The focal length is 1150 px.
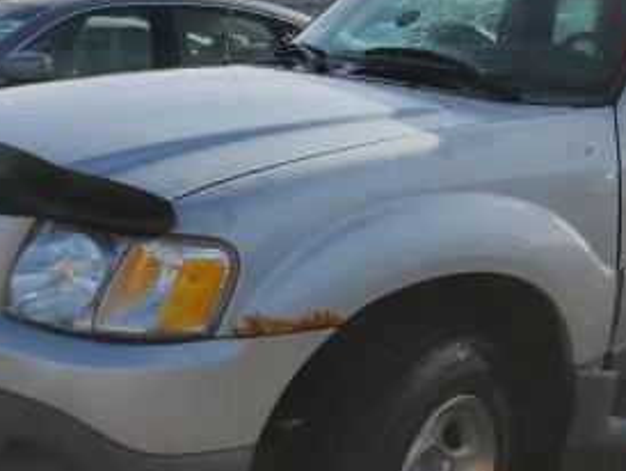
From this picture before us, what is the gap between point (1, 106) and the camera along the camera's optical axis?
3.19m

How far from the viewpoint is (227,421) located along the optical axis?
2419 mm

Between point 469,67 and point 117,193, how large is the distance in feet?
4.16

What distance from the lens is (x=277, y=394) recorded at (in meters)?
2.48

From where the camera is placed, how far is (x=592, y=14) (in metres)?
3.37

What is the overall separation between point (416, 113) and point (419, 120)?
0.07 metres

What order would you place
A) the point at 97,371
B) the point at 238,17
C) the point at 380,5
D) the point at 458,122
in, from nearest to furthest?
the point at 97,371, the point at 458,122, the point at 380,5, the point at 238,17

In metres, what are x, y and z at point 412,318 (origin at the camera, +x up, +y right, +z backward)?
(-0.20, 0.24, -2.77)

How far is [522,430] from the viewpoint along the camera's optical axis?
10.3ft

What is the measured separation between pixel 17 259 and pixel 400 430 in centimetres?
92

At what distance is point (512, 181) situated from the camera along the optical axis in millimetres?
2854

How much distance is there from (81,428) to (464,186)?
1039 mm

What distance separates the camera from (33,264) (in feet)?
8.38

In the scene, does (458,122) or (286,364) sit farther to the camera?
(458,122)

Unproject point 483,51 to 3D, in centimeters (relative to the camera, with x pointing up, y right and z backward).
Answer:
(55, 51, -342)

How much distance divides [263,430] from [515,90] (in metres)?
1.21

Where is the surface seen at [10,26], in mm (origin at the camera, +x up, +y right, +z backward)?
(1089, -1561, -6336)

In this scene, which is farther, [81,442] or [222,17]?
[222,17]

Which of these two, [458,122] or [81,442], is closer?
[81,442]

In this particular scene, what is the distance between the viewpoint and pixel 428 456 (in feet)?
9.52

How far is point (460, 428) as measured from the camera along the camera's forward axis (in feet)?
9.70

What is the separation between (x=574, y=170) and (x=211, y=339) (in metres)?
1.12

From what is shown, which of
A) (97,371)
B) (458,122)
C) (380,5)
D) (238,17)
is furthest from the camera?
(238,17)
